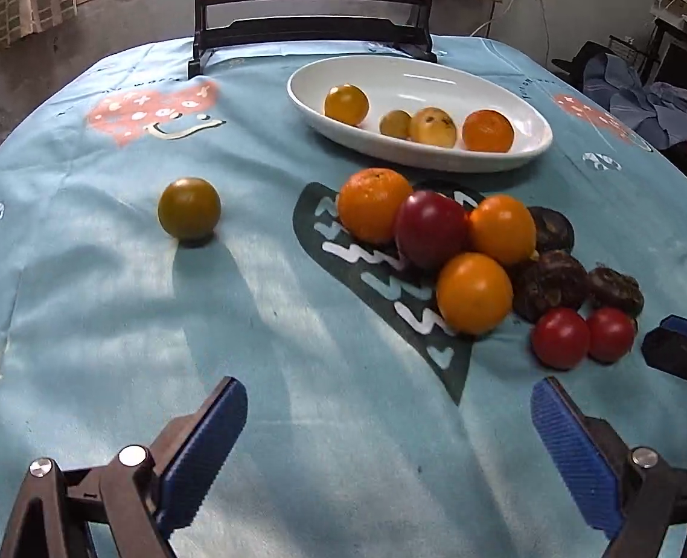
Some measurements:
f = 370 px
Question: Could you estimate how far the surface at (133, 124) is from the camera, in m?
Answer: 0.306 m.

Question: How big is the depth gap between the surface at (651, 191) and the surface at (291, 415), in m?
Answer: 0.133 m.

Question: Out of the surface at (448, 494) and the surface at (273, 259), which one is the farther away?
Answer: The surface at (273, 259).

